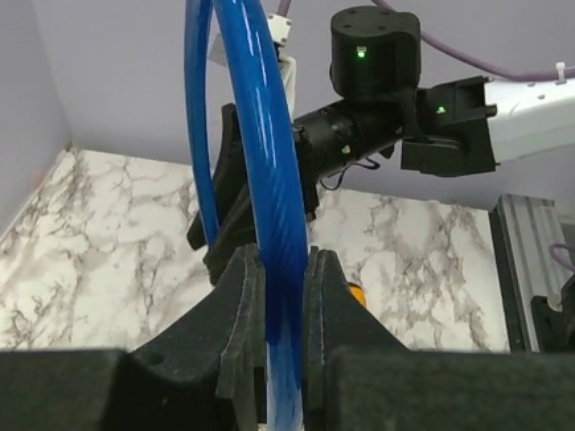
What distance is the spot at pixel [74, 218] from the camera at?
781 mm.

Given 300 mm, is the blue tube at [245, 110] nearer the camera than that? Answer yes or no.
Yes.

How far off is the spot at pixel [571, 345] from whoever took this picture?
592 mm.

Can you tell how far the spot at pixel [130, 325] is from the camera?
665 mm.

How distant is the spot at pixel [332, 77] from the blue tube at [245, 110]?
325 mm.

